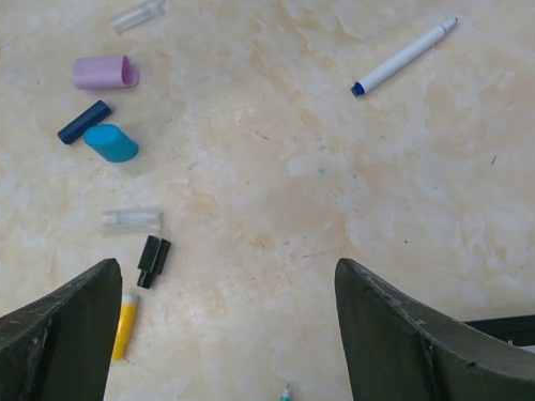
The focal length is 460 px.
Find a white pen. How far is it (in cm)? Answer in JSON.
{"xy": [434, 35], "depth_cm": 30.5}
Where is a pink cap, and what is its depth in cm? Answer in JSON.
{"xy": [100, 73], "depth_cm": 32.7}
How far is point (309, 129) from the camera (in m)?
0.309
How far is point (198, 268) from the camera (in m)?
0.298
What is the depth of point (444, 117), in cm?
29.6
